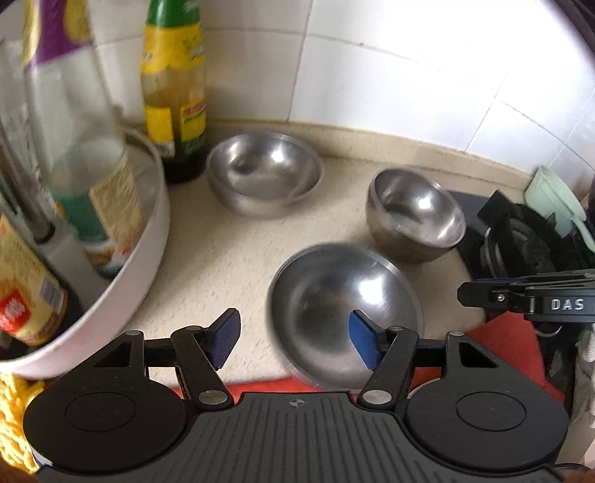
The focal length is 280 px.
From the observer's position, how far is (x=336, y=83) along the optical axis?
307 millimetres

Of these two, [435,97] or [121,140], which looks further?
[435,97]

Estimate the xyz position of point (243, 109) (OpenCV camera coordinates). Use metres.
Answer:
(-0.068, -0.183, 0.320)

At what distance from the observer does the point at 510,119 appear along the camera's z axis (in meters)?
0.35

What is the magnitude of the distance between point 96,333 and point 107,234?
0.07 m

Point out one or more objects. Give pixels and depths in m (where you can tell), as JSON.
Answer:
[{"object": "green-and-yellow bottle", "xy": [174, 93], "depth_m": 0.211}, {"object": "wide shallow bowl", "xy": [345, 308]}, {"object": "deeper bowl", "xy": [416, 211], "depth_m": 0.298}]

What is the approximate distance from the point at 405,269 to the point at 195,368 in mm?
261

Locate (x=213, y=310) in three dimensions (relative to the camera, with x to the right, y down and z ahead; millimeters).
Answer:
(-69, 50, 223)

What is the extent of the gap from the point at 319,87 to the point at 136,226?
0.27m

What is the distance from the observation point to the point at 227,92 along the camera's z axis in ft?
0.98

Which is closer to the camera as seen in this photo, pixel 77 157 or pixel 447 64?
pixel 77 157

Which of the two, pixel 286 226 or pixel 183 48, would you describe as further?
pixel 286 226

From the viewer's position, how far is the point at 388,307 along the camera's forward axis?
210 mm

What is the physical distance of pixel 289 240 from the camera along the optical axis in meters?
0.28

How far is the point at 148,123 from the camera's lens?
0.23 m

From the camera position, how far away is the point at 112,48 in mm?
205

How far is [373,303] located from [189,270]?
164mm

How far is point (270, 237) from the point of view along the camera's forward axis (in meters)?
0.28
